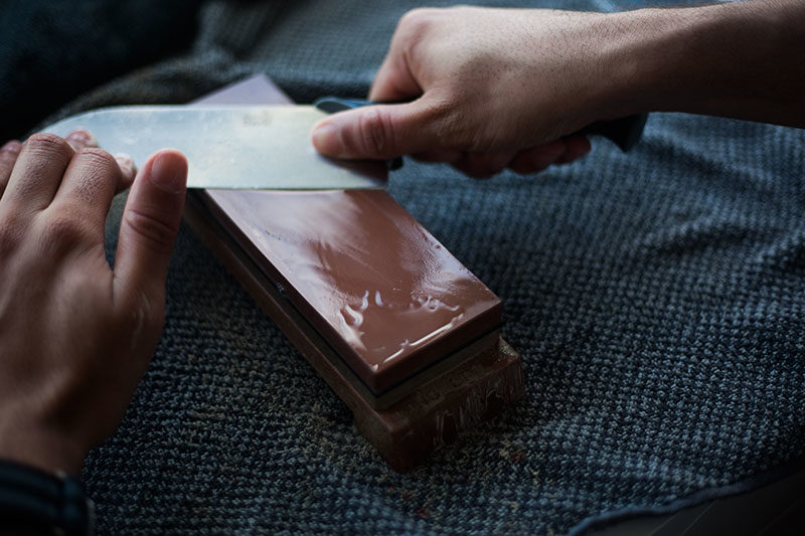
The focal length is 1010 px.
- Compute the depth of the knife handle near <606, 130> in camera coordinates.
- 0.499 m
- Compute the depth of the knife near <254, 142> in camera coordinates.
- 0.477 m
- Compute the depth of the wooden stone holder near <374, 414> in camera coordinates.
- 0.410 m
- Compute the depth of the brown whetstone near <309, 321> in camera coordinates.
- 0.428 m
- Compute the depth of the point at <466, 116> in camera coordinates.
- 0.464 m
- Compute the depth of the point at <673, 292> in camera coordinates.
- 0.471 m
